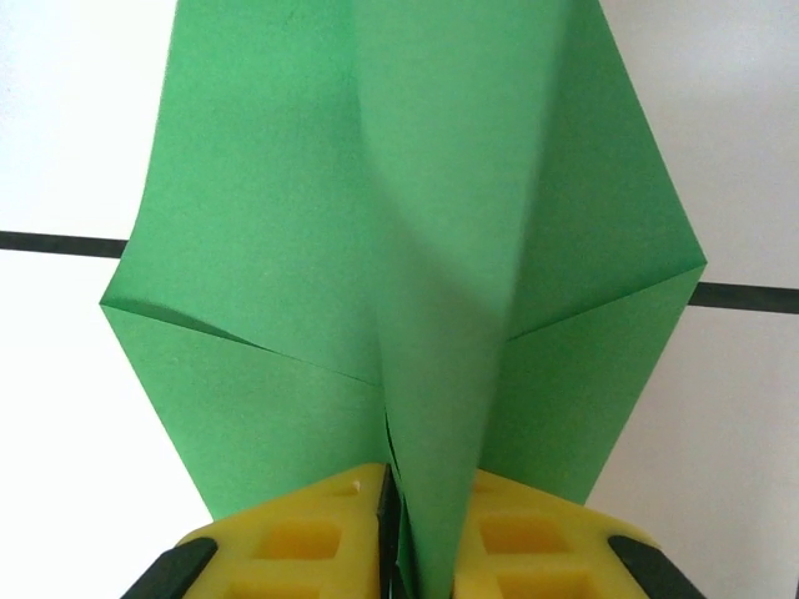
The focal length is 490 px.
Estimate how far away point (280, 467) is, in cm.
9.4
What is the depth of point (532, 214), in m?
0.083
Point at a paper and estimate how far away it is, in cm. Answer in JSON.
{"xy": [370, 225], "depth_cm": 8.8}
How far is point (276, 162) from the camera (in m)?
0.088
